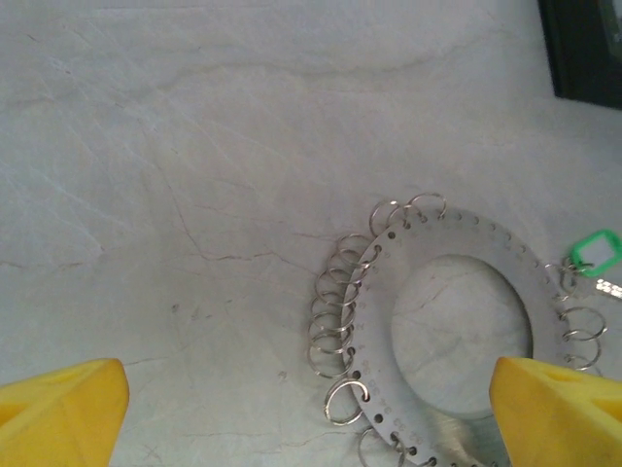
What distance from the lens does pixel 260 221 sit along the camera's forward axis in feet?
0.67

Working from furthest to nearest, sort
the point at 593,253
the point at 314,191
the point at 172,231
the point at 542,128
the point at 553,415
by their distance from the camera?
the point at 542,128 > the point at 593,253 > the point at 314,191 > the point at 172,231 > the point at 553,415

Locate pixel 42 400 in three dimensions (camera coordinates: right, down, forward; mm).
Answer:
(-50, 31, 71)

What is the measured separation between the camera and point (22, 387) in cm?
7.6

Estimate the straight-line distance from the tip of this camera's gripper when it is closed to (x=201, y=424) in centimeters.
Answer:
10.3

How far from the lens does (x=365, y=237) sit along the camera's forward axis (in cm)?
21.5

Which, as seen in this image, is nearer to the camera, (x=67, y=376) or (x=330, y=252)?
(x=67, y=376)

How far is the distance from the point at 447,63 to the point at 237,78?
0.15 meters

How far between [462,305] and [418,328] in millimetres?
31

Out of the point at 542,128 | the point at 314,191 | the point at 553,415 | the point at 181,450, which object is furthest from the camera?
the point at 542,128

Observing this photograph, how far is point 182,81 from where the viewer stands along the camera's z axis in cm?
21.8

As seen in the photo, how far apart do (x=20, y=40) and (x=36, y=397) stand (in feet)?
0.70

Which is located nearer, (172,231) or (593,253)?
(172,231)

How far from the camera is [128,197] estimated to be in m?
0.19

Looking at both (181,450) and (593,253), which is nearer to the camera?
(181,450)

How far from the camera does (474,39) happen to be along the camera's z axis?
281mm

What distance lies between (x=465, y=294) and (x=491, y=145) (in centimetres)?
10.6

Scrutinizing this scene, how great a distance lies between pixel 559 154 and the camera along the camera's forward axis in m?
0.27

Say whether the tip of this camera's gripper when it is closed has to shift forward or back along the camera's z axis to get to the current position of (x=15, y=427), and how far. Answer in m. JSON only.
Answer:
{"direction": "back", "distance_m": 0.029}

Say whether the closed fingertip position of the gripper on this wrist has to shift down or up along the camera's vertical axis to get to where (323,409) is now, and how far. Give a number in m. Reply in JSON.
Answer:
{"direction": "down", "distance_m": 0.049}

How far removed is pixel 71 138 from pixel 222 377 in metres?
0.14

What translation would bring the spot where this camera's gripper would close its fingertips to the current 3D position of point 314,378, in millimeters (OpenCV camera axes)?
(4, 35, 93)

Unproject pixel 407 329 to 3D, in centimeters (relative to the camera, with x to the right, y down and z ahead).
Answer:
(5.5, 5.1, 20.4)

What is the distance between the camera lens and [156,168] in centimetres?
19.9

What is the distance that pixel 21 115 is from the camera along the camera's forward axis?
0.19 meters

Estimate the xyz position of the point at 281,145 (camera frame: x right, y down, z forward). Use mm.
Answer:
(-14, -51, 220)

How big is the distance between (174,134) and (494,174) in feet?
0.66
